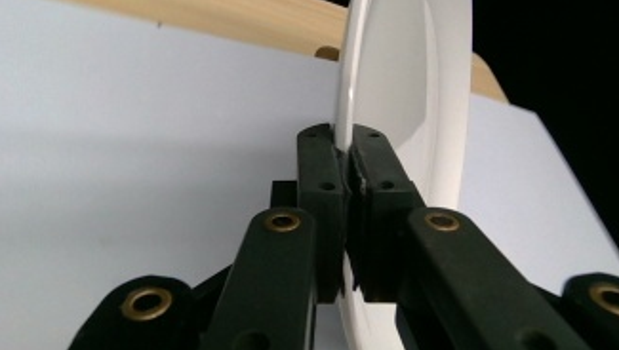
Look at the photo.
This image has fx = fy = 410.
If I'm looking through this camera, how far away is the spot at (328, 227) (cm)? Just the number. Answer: 8.4
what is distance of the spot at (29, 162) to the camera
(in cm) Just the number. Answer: 15.6
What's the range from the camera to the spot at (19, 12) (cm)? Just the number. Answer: 18.4
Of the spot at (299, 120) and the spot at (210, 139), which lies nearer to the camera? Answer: spot at (210, 139)
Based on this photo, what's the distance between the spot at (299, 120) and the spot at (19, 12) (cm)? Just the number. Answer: 14.5
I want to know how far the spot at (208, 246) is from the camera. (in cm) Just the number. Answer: 17.7
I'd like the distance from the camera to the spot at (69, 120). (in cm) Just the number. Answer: 17.2
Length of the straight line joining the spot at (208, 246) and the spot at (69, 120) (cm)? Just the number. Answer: 7.8
